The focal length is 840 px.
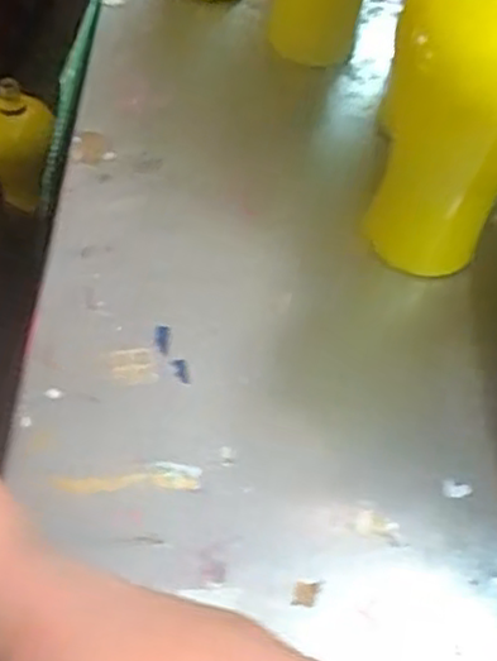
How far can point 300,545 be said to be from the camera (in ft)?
1.330

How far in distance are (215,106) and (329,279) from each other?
194mm

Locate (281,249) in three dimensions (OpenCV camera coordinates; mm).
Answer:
(20, -51, 532)

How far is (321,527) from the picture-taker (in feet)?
1.359

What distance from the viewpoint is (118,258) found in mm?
509

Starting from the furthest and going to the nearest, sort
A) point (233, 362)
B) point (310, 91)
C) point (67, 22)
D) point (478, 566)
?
1. point (67, 22)
2. point (310, 91)
3. point (233, 362)
4. point (478, 566)

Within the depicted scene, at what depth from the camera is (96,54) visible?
0.647m

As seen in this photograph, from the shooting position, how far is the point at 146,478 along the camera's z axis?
417mm

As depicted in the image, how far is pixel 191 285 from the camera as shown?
50.3 cm

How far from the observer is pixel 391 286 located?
52.2 cm

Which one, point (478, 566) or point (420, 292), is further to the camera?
point (420, 292)

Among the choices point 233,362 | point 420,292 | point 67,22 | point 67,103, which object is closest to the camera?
point 233,362

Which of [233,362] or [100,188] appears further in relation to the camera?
[100,188]

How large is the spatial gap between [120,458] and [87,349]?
0.068 m

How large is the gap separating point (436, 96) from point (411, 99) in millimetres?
25

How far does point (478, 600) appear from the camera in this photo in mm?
403

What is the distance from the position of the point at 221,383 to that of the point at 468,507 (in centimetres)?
14.2

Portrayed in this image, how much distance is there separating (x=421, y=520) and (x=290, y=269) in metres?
0.174

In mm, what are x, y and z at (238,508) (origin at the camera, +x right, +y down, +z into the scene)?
(-6, 87, 413)

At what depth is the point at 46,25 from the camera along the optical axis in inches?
62.52

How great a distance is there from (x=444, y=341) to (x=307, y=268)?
0.304ft

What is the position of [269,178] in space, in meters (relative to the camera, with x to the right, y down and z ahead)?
(0.014, -0.105, 0.580)

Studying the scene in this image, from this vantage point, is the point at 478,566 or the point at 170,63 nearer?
the point at 478,566
